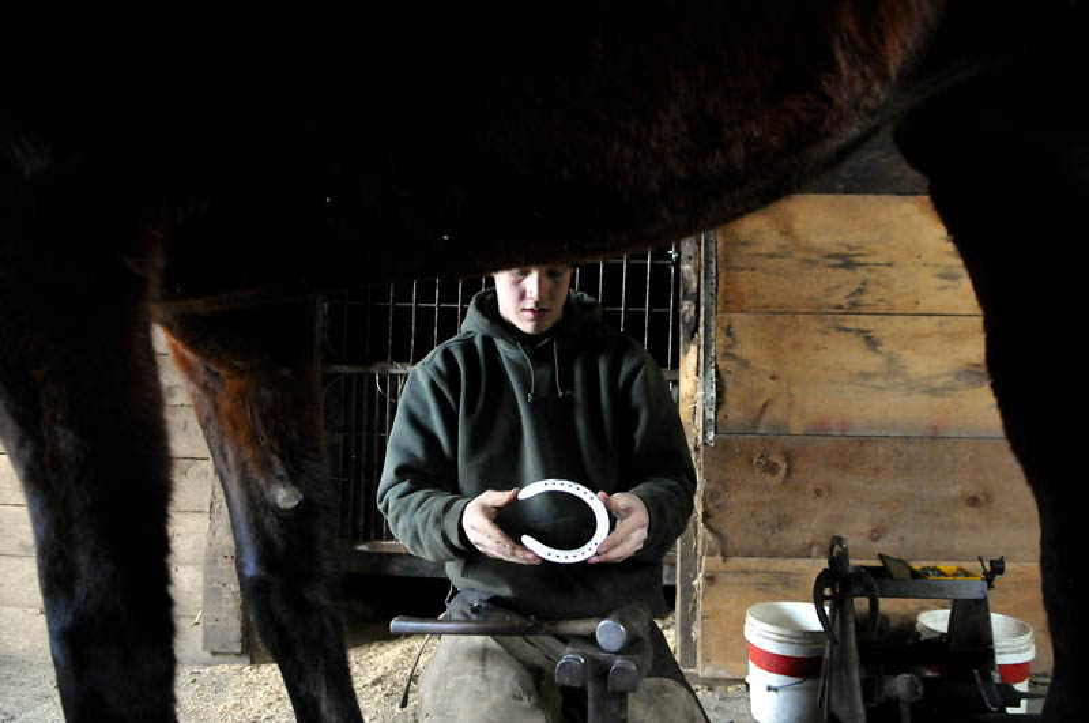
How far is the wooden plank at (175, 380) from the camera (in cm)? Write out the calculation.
Edge pixels: (164, 354), (179, 406)
Actual size ≈ 14.7 cm
Size in the image = sqrt((179 - 164)^2 + (406 - 354)^2) = 54 px
Focal length ≈ 840 px
Distance from the camera = focal length * actual size / size in the image = 840 * 14.7 / 54 = 228.7 cm
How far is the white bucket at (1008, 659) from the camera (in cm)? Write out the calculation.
Edge pixels: (918, 614), (1028, 710)
Actual size ≈ 26.4 cm
Size in the image = sqrt((1028 - 918)^2 + (710 - 614)^2) = 146 px
Distance from the camera = focal length * actual size / size in the image = 840 * 26.4 / 146 = 151.9 cm
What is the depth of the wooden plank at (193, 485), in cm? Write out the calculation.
Edge pixels: (193, 459), (193, 511)
Actual size ≈ 14.3 cm
Size in the image = 511 - 459 = 52 px
Distance from the camera = focal length * actual size / size in the image = 840 * 14.3 / 52 = 231.0 cm
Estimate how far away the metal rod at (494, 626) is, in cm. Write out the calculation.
Edge pixels: (389, 626), (597, 627)
Actual size ≈ 22.0 cm
Size in the image = sqrt((597 - 389)^2 + (627 - 626)^2) = 208 px
Distance from the camera = focal length * actual size / size in the image = 840 * 22.0 / 208 = 88.8 cm
